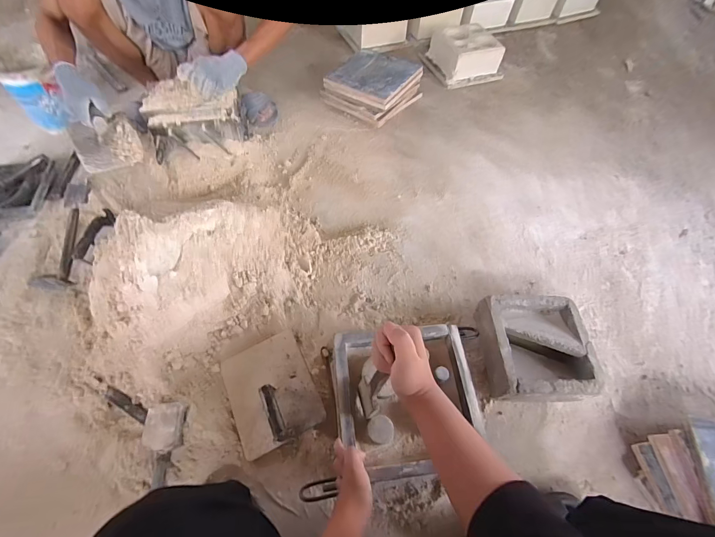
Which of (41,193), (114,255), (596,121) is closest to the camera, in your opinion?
(114,255)

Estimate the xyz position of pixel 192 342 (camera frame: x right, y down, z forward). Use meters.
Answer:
(-0.348, 0.155, 0.724)

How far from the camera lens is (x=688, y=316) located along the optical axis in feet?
2.67

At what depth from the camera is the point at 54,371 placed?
698mm

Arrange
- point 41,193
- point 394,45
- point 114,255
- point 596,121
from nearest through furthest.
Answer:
point 114,255
point 41,193
point 596,121
point 394,45

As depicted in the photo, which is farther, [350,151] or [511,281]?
[350,151]

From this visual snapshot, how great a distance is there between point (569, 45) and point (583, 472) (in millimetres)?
1553

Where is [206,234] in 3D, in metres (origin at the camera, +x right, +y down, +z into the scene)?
(-0.324, -0.073, 0.735)

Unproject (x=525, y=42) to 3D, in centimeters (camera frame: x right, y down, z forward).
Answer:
(67.6, -91.2, 138.4)

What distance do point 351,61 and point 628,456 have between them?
1.29 meters

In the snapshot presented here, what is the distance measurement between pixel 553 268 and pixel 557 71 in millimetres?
910

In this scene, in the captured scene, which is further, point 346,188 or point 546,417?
point 346,188

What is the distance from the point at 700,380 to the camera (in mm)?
746

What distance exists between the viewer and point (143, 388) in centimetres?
66.0

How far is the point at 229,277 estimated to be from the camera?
760mm

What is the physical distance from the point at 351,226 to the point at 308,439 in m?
0.53

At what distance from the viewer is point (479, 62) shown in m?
1.18

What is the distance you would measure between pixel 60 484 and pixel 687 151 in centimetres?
180.2

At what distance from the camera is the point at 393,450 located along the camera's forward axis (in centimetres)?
57.6

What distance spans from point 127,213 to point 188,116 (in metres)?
0.35

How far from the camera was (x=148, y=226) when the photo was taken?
654mm

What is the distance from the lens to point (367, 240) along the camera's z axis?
890 millimetres

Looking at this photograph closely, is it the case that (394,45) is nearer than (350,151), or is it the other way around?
(350,151)
